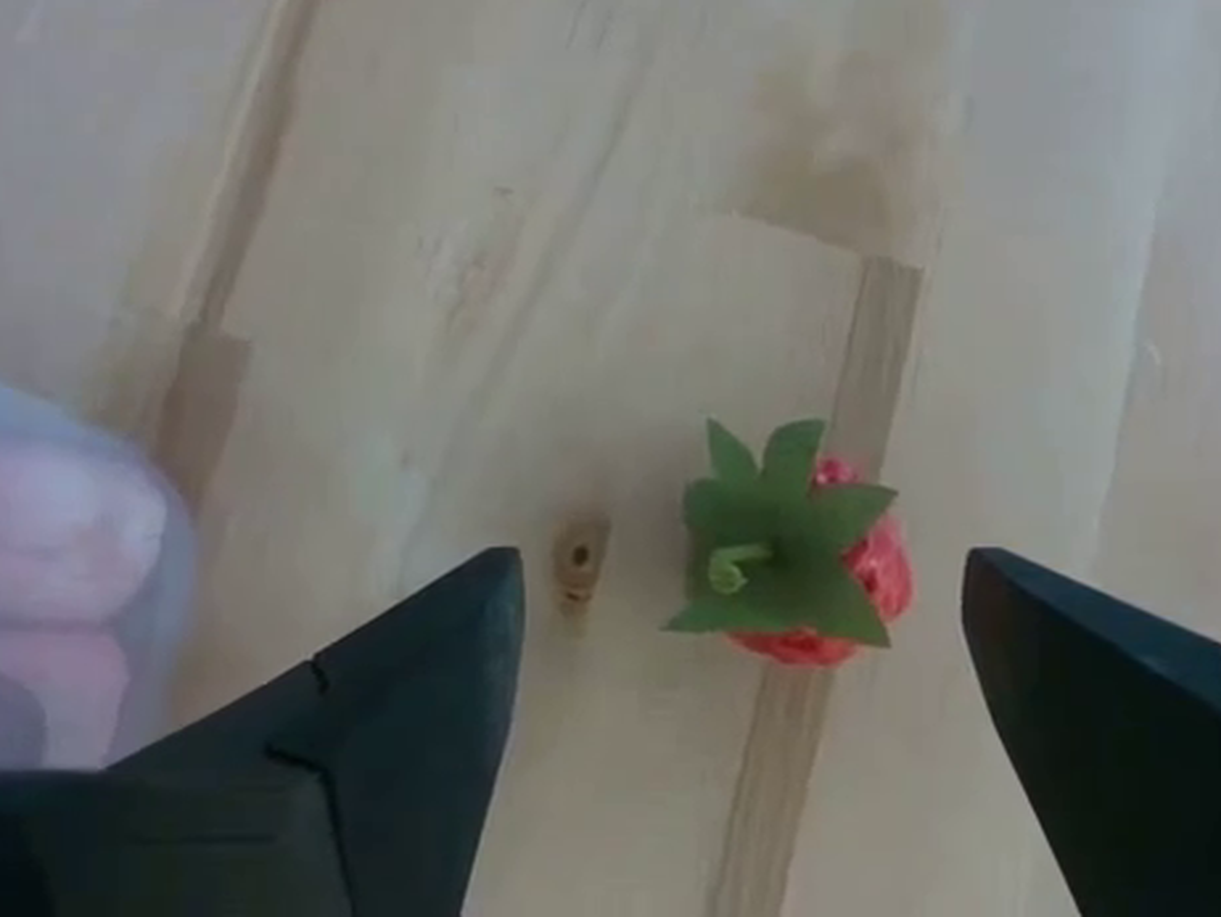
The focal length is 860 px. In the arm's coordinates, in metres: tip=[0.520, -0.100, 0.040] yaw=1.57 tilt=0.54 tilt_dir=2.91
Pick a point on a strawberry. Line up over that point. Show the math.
Strawberry: at (799, 585)
Going straight down, the gripper lands at: (748, 582)
Offset right in the picture ≈ 0.007 m
Offset up in the picture ≈ 0.000 m
Picture right, in the arm's axes = (cos(yaw), sin(yaw)) = (cos(1.57), sin(1.57)) = (0.001, 1.000)
Picture up, in the arm's axes = (-sin(yaw), cos(yaw)) = (-1.000, 0.001)
Move = offset right * picture right + offset up * picture up = 0.007 * (0.001, 1.000) + 0.000 * (-1.000, 0.001) = (0.000, 0.007) m
Target = tip + move = (0.520, -0.100) + (0.000, 0.007) = (0.520, -0.093) m
Length of the move = sqrt(0.000^2 + 0.007^2) = 0.007 m
Lined up before the move (within 0.02 m)? 0.007 < 0.02, so yes
